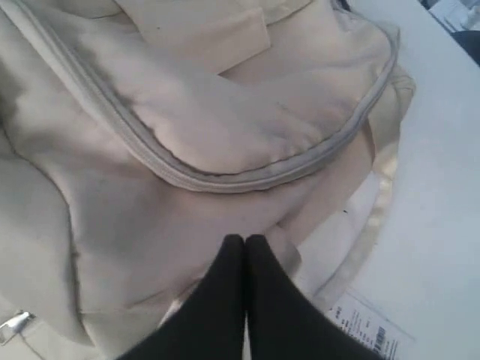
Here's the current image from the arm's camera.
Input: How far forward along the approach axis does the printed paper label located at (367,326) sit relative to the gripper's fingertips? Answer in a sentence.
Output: The gripper's remaining advance to be level with the printed paper label located at (367,326) is 7.8 in.
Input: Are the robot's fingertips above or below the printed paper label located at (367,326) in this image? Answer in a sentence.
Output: In the image, the robot's fingertips are above the printed paper label located at (367,326).
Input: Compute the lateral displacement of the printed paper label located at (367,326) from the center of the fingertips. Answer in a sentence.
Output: The arm's lateral step to align the jaws with the printed paper label located at (367,326) is 5.1 in right.
